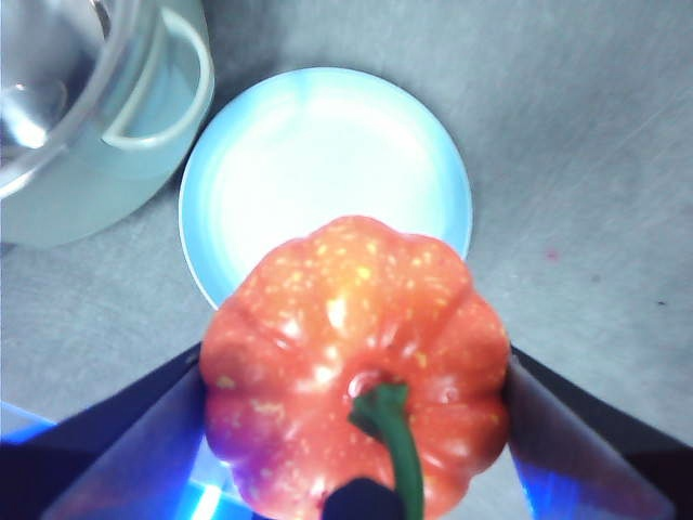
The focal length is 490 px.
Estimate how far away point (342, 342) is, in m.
0.098
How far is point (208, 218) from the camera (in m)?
0.348
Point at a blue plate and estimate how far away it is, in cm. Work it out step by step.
Pixel: (314, 146)
Edges: (179, 204), (455, 147)
Span in the image = sqrt((455 - 179)^2 + (204 - 147)^2) = 282 px
Real span ≈ 19.4 cm
Depth = focal length * real span / span in the image = 490 * 19.4 / 282 = 33.7 cm
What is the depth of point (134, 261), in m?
0.357
